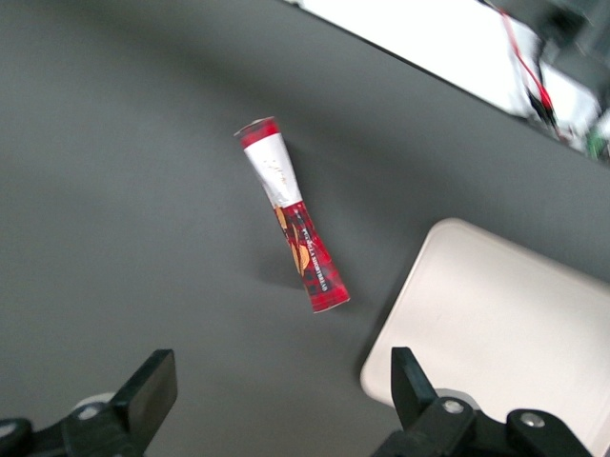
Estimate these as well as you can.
Q1. What is the depth value of pixel (342, 149)? Round it.
A1. Around 48 centimetres.

Q2. What is the depth value of pixel (211, 214)? Round it.
A2. Around 49 centimetres.

Q3. What is the depth value of pixel (454, 195)? Round it.
A3. Around 49 centimetres.

